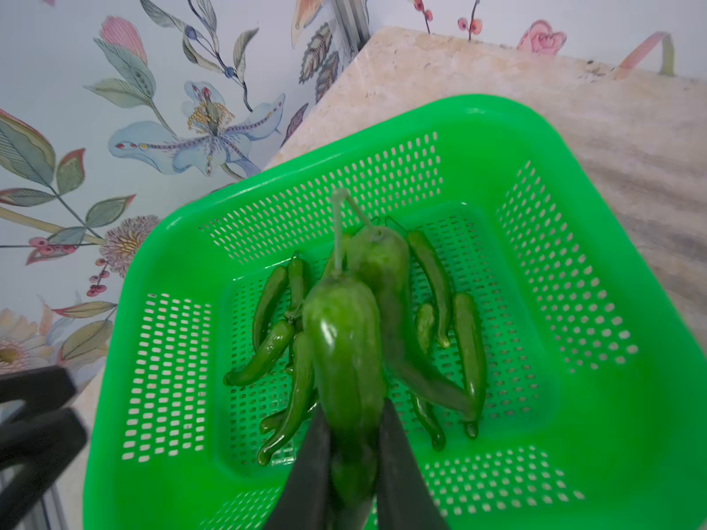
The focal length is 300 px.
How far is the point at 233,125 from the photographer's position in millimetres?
410

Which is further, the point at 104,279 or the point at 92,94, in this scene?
the point at 104,279

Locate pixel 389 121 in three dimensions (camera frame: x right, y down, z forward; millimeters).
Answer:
(30, -114, 248)

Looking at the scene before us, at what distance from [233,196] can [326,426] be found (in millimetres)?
240

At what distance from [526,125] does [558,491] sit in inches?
8.57

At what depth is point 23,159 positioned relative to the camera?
0.276m

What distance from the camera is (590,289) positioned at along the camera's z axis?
188 millimetres

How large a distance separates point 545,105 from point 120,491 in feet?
1.646

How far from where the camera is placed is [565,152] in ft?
0.651

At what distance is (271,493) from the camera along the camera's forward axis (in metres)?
0.242

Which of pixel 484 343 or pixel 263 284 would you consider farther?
pixel 263 284

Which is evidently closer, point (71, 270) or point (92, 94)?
point (92, 94)

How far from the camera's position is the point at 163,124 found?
1.139 ft

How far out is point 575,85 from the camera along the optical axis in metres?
0.322

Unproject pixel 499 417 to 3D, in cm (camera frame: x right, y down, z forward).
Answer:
(11.1, 10.8, 23.1)

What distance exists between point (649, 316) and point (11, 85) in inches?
19.24

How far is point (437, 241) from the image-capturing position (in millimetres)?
298
